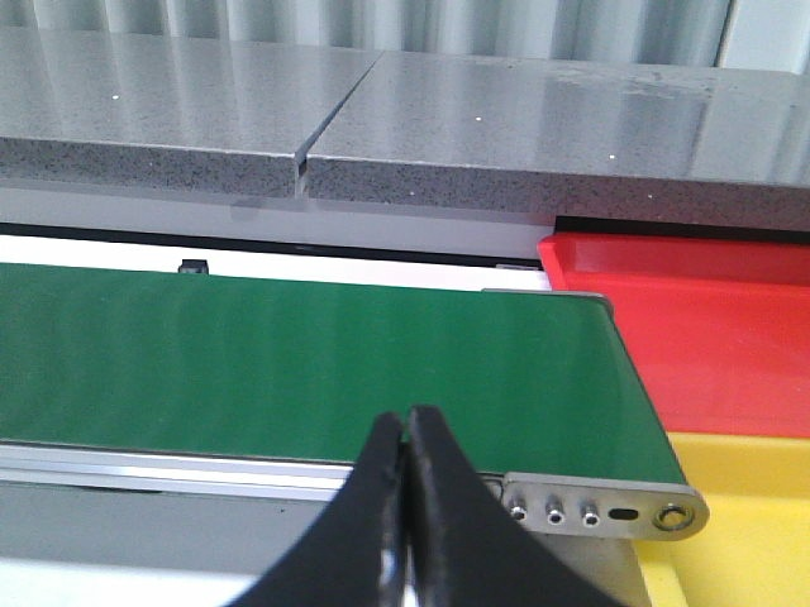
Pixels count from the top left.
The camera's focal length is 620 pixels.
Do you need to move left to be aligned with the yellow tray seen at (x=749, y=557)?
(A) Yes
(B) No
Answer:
(B)
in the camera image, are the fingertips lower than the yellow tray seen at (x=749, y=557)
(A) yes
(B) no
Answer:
(B)
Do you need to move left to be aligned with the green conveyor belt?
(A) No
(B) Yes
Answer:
(B)
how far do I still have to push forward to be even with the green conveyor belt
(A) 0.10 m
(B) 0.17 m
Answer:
(B)
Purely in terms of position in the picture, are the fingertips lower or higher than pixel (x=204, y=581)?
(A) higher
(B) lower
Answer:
(A)
